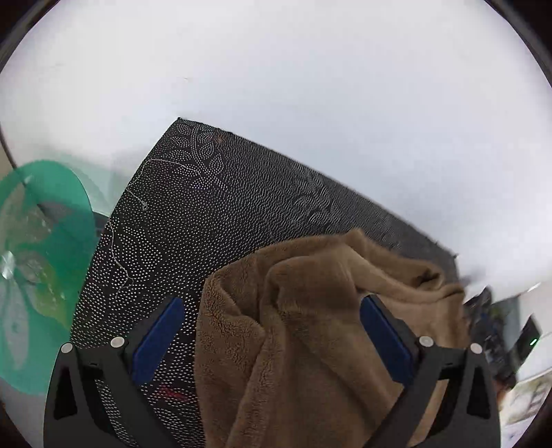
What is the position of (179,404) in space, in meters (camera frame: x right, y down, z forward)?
(-0.076, 0.139, 0.117)

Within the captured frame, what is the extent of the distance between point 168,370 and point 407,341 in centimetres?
16.8

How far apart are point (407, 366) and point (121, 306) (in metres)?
0.200

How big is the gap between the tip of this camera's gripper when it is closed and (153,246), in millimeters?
123

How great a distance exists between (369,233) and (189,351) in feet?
1.003

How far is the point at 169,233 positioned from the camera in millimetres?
190

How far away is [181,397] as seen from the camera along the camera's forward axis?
12.2 centimetres

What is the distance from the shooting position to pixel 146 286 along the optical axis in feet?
0.519

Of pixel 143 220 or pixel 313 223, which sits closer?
pixel 143 220

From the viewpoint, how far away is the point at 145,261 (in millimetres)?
167

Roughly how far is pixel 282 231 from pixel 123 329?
0.653 feet

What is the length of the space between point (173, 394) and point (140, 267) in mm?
116

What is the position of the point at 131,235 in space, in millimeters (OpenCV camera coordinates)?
(-135, 2, 170)

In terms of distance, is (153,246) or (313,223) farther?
(313,223)

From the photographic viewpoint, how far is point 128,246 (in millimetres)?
165

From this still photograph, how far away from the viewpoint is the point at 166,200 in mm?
202

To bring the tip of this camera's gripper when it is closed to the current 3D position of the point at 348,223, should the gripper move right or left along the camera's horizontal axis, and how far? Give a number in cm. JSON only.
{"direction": "right", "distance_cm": 11.6}

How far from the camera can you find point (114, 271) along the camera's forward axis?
14.9cm

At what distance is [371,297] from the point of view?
102 millimetres

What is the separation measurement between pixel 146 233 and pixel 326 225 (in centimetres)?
22.4

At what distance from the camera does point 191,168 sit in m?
0.232

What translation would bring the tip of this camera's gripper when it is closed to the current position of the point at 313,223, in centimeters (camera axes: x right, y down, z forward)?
(5.4, -4.8, 14.4)

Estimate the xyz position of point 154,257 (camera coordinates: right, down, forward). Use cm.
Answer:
(-10.9, 2.2, 17.3)

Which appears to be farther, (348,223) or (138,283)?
(348,223)
